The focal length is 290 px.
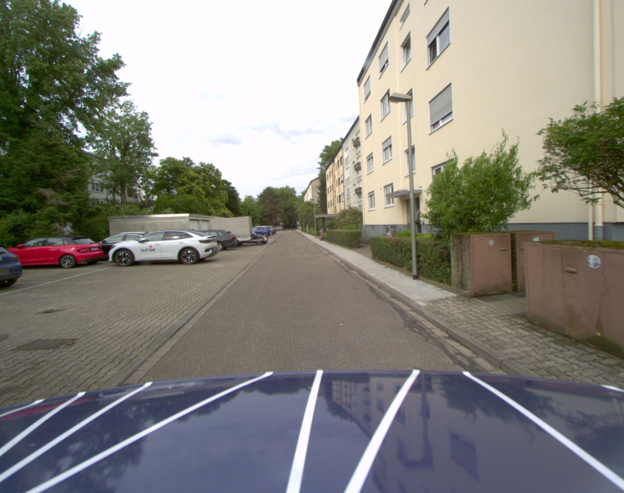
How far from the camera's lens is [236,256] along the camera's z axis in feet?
55.8

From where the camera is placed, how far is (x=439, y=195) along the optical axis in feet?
20.3

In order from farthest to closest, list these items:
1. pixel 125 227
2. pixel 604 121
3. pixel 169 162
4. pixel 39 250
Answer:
1. pixel 169 162
2. pixel 125 227
3. pixel 39 250
4. pixel 604 121

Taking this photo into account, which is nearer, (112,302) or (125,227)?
(112,302)

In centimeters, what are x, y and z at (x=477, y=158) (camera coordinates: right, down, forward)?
(528, -280, 872)

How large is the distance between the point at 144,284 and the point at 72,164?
13.3 metres

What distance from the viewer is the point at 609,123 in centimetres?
260

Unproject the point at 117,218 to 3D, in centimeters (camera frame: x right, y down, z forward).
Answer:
(-1447, -217, 2168)

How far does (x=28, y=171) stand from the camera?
1560 centimetres

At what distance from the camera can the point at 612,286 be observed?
2.69 m

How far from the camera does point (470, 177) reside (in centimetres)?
584

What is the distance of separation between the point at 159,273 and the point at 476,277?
36.4 ft

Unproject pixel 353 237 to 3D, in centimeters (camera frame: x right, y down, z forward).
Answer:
(229, -50, 1557)

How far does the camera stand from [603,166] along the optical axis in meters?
3.00

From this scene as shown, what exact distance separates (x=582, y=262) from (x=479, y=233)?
2.83m

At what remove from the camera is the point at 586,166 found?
2.89 m

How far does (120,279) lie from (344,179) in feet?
111

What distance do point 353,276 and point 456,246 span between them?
4.16 metres

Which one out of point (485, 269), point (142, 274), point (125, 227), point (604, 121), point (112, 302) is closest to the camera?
point (604, 121)

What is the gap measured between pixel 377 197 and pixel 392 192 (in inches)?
92.7

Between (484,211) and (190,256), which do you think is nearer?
(484,211)

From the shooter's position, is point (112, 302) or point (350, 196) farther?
point (350, 196)

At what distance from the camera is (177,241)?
42.2ft
